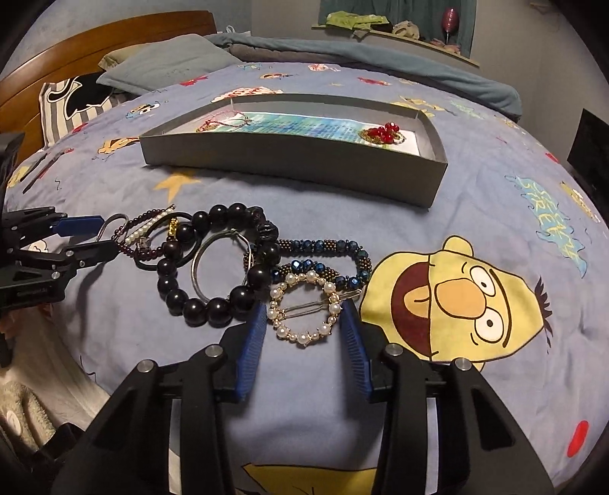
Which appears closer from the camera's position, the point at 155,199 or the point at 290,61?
the point at 155,199

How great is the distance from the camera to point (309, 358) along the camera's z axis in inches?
4.08

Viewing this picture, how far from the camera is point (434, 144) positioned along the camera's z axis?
0.166 m

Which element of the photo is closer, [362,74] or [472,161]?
[472,161]

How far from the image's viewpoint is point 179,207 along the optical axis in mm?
171

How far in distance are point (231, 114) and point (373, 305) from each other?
357 mm

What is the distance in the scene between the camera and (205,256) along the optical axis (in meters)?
0.147

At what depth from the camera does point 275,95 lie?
293 millimetres

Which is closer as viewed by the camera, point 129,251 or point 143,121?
point 129,251

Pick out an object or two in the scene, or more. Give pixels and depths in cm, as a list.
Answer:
- pearl clip (305, 308): 12.0 cm

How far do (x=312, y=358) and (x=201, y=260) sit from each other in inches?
3.70

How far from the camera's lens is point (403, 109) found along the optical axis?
0.246 m

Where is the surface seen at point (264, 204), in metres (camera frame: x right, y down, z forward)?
(-0.026, -0.032, 0.161)

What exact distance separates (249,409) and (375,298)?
8.4cm

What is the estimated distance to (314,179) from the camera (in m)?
0.162

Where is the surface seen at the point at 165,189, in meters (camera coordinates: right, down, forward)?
(-0.126, -0.056, 0.185)

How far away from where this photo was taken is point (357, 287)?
0.121 metres

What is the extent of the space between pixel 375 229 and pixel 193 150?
0.165 metres
